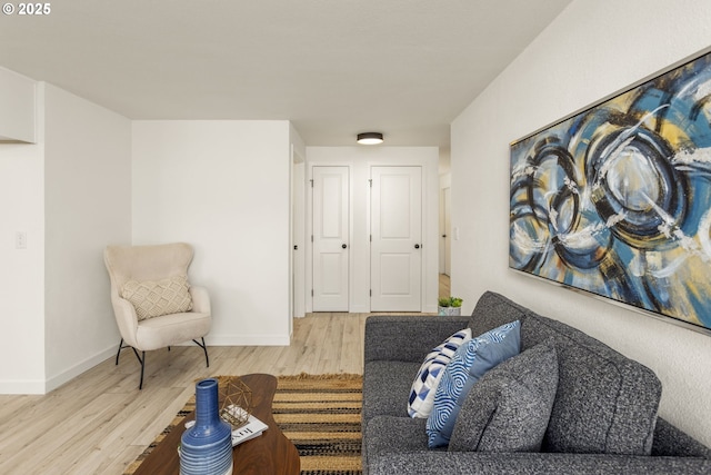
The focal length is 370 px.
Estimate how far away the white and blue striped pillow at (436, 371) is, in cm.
146.6
